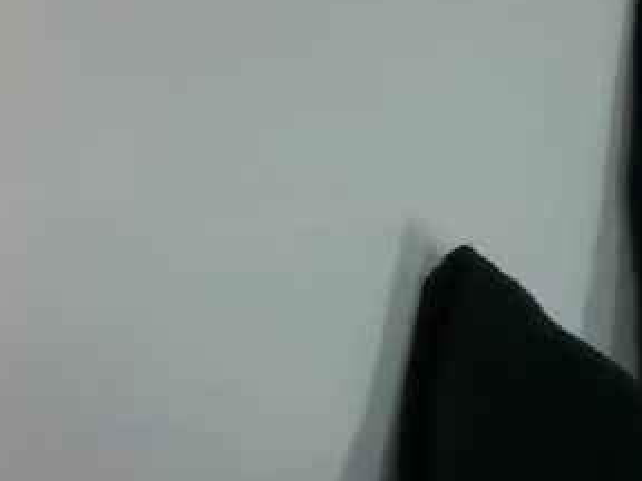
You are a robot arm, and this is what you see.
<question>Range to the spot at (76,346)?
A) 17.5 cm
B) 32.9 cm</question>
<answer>A)</answer>
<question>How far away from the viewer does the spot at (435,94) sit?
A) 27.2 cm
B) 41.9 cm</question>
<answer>A)</answer>
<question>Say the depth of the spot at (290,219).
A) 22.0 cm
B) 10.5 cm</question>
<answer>A)</answer>
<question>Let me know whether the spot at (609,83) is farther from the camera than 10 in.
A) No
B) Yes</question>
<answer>B)</answer>
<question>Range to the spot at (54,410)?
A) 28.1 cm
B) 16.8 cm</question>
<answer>B)</answer>
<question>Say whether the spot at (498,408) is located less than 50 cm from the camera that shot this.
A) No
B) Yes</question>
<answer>B)</answer>
